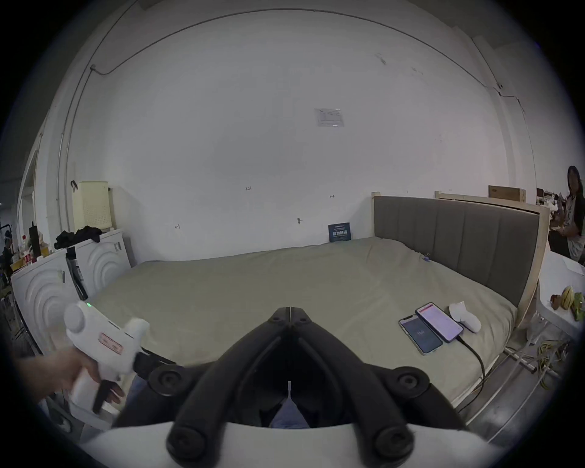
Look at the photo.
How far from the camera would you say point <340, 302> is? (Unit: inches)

About 21.5 in from the camera.

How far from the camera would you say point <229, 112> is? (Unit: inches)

About 42.4 in from the camera.

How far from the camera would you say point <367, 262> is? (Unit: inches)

About 31.4 in from the camera.

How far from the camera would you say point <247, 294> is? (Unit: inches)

About 26.0 in from the camera.

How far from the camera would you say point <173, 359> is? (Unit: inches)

About 12.4 in from the camera.

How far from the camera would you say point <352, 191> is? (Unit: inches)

About 50.3 in from the camera.

